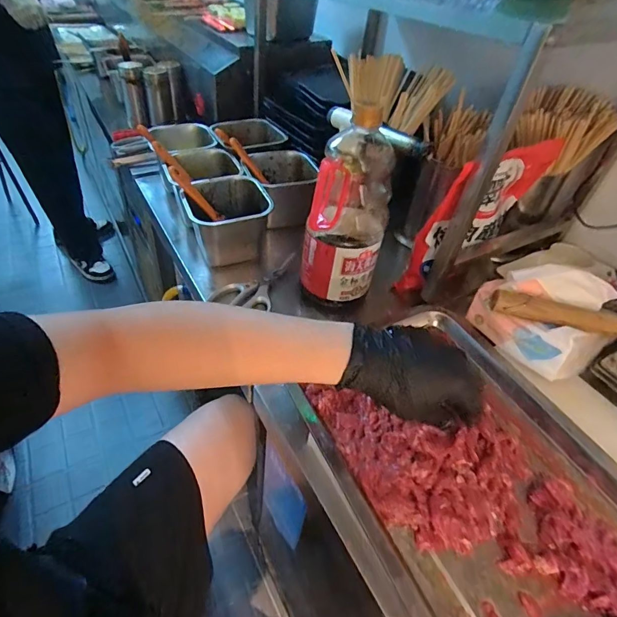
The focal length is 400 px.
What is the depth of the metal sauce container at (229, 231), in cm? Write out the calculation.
Opposite edges: (226, 176), (226, 267)
Actual span ≈ 15.3 cm
Apparent span = 267 - 176 = 91 px
Depth = focal length · actual span / apparent span = 400 · 15.3 / 91 = 67.3 cm
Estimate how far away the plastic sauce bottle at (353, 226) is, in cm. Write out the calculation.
Opposite edges: (369, 128), (327, 303)
Actual span ≈ 24.2 cm
Apparent span = √((369 - 327)² + (303 - 128)²) = 180 px
Depth = focal length · actual span / apparent span = 400 · 24.2 / 180 = 53.8 cm
